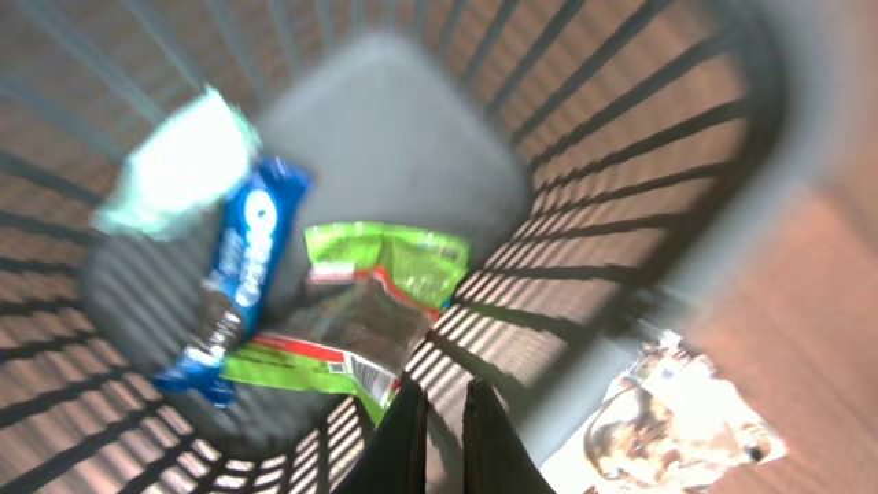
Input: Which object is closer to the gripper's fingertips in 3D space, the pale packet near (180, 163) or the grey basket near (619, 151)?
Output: the grey basket
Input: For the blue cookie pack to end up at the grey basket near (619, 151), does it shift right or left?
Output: right
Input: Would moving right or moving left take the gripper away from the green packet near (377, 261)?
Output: right
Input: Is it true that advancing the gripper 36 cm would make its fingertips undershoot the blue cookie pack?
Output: no
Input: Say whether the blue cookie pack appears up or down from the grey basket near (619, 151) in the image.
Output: down
